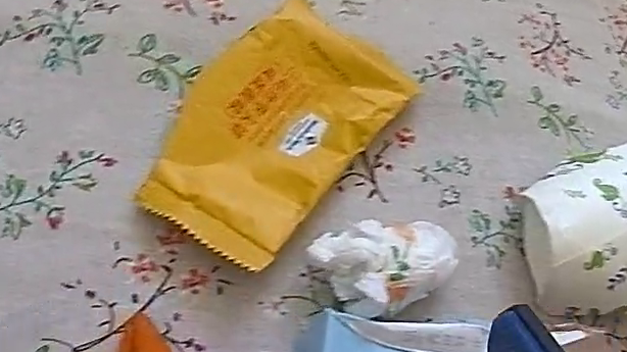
> If a person described the white cup as being to the left of the mustard-yellow packet at (274,121) here, did they get it right?
[a] no
[b] yes
a
> Suppose the image were accidentally flipped horizontally. Would the white cup then show up to the right or left of the mustard-yellow packet at (274,121)?
[a] right
[b] left
b
